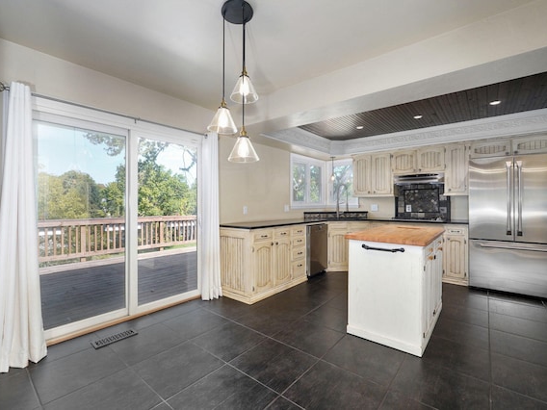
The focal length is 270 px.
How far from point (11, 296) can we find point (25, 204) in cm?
71

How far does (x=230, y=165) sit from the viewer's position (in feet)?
12.7

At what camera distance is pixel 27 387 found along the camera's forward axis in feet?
5.77

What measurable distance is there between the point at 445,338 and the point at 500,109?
3183 mm

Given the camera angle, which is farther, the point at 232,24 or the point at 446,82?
the point at 446,82

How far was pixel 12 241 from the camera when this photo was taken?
6.50ft

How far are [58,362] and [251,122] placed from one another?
9.95 feet

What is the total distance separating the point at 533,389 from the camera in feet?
5.91

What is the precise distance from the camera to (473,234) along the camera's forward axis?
156 inches

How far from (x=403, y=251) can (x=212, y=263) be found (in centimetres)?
227

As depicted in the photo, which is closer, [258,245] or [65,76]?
[65,76]

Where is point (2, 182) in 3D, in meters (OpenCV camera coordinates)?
(-2.11, -0.18, 1.99)

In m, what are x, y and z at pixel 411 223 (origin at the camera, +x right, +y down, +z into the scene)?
(2.25, 0.31, 4.43)

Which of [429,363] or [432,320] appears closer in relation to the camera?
[429,363]

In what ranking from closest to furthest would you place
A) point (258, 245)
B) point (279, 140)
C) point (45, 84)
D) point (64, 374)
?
point (64, 374) < point (45, 84) < point (258, 245) < point (279, 140)

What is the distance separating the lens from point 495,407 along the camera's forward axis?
163cm

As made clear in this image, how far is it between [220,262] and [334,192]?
3368 millimetres

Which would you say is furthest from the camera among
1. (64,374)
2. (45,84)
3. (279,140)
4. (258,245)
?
(279,140)

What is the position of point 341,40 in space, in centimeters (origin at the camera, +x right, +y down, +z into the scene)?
(55, -133, 217)

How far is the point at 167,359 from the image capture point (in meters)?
2.09

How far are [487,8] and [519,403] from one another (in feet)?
8.36

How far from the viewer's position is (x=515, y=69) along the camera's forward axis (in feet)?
6.85

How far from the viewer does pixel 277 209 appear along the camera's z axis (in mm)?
4794
